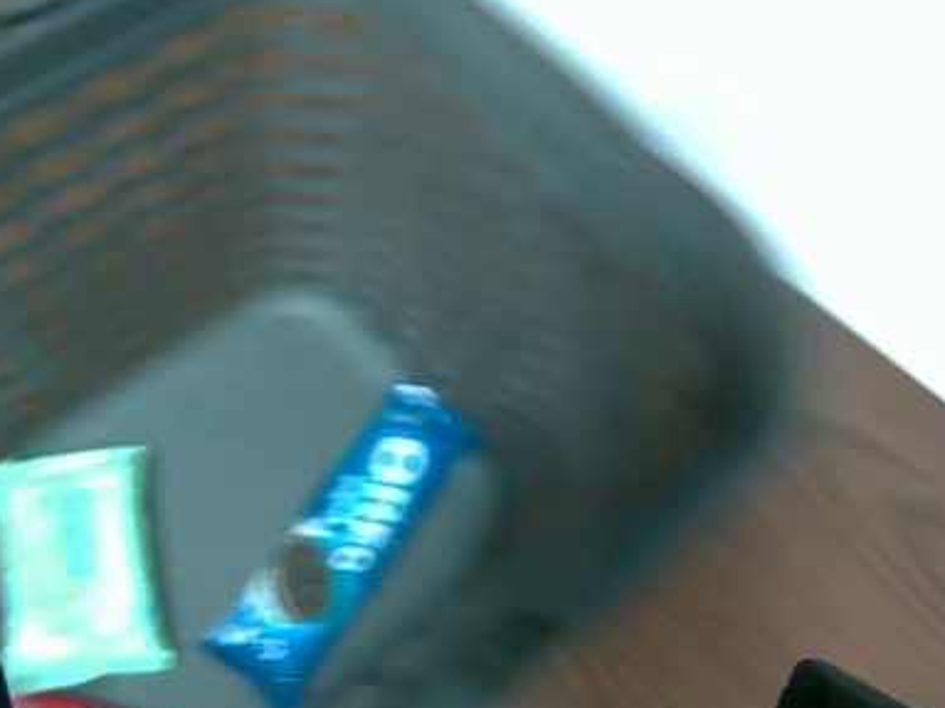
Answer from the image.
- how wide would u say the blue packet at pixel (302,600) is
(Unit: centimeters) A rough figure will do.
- 6cm
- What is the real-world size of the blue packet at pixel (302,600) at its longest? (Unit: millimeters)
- 196mm
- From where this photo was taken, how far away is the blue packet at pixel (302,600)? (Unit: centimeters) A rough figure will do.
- 44cm
